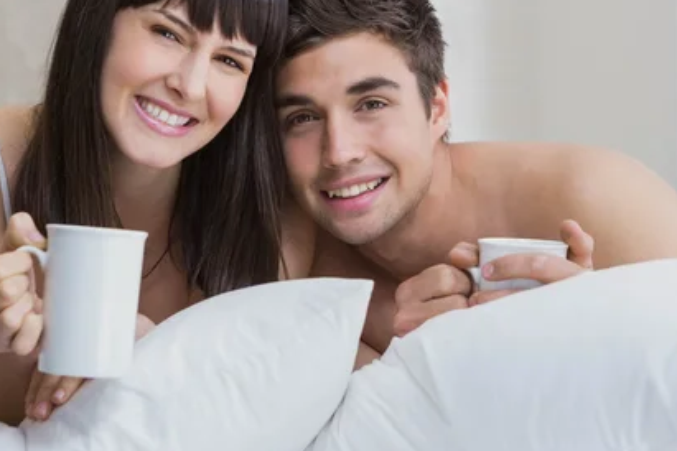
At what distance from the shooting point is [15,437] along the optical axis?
2.86 ft

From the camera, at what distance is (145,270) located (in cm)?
158

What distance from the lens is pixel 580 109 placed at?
358cm

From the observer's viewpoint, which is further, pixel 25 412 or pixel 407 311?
pixel 407 311

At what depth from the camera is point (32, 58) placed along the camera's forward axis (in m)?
2.36

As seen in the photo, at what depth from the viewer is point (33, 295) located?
0.88 m

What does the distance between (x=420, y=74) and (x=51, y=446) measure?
90 centimetres

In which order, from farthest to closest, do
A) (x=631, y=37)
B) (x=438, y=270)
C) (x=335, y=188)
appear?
(x=631, y=37), (x=335, y=188), (x=438, y=270)

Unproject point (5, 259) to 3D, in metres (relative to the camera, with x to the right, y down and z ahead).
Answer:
(-0.25, 0.02, 0.85)

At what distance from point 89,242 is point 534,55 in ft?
10.0

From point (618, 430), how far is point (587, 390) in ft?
0.12

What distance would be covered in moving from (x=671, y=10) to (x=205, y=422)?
2.78 m

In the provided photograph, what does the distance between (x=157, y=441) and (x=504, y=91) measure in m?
2.86

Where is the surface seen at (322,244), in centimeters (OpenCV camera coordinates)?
(-2, 3, 170)

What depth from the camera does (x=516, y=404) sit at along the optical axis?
88 cm

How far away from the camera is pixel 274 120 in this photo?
58.7 inches

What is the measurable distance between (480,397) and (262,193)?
2.15ft

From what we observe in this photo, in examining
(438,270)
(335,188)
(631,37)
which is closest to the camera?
(438,270)

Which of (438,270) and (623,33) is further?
(623,33)

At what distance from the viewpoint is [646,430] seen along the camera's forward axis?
0.82 m

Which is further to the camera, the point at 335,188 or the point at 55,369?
the point at 335,188

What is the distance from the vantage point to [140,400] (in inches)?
34.4

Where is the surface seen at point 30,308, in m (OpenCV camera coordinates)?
(-0.23, 0.06, 0.86)
